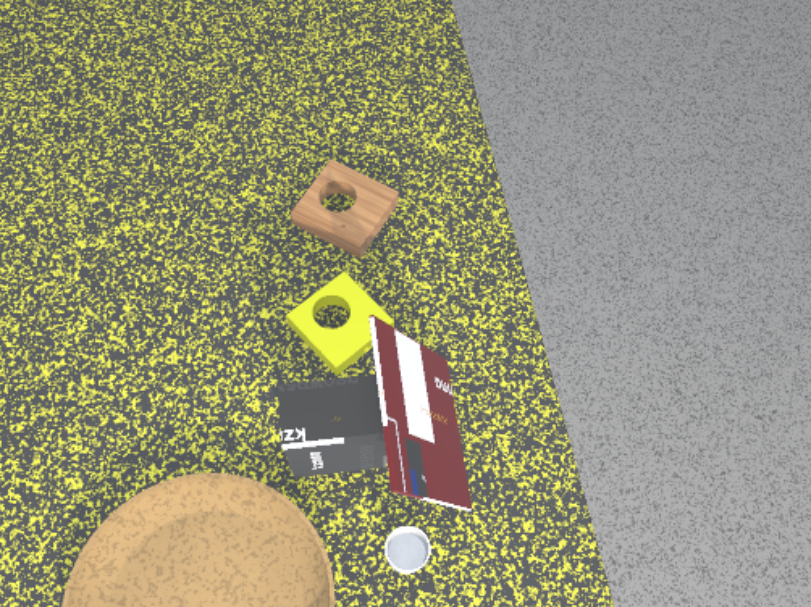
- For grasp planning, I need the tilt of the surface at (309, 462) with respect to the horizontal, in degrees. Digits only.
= 90
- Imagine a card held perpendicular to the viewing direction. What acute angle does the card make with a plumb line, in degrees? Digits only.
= 62
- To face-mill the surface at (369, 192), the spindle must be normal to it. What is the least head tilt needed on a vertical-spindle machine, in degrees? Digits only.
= 0
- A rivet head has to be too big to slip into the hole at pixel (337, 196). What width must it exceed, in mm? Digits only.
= 33
